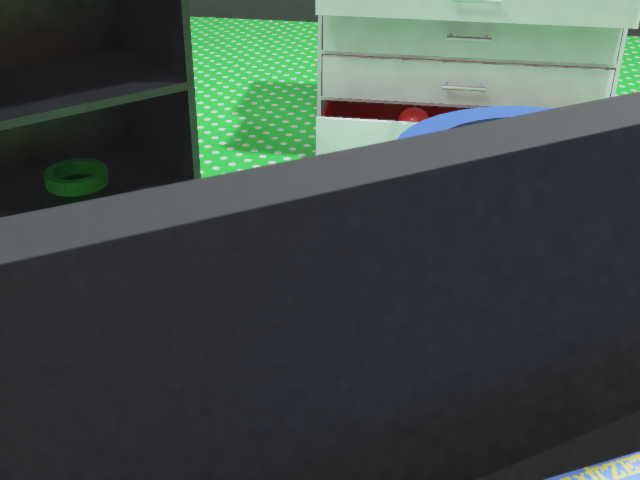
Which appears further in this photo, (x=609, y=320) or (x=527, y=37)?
(x=527, y=37)

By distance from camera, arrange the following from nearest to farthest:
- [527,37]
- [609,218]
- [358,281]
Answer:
[358,281], [609,218], [527,37]

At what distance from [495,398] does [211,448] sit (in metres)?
0.06

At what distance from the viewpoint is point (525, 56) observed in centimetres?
188.3

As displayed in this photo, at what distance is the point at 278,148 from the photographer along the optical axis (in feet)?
6.70

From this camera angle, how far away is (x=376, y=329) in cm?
12.9

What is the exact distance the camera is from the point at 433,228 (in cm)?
12.5

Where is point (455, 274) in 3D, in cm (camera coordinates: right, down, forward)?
(2.2, 0.6, 13.2)

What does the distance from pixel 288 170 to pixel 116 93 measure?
1187 mm

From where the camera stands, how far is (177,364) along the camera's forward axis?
4.45 inches

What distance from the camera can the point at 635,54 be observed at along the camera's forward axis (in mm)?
2802

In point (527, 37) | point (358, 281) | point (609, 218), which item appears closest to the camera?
point (358, 281)

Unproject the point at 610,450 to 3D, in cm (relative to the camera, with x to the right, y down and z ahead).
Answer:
(6.1, 4.4, 16.9)

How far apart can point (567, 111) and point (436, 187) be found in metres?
0.04

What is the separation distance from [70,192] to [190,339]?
1296 mm

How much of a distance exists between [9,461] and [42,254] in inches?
1.22

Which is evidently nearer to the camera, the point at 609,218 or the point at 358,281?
the point at 358,281

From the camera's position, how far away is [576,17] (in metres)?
1.70

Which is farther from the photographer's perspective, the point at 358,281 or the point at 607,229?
the point at 607,229

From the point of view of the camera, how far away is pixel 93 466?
11.4cm

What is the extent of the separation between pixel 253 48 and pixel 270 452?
2.79 metres

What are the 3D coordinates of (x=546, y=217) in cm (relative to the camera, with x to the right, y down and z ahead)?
(3.8, -0.4, 13.6)

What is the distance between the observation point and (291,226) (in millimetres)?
112
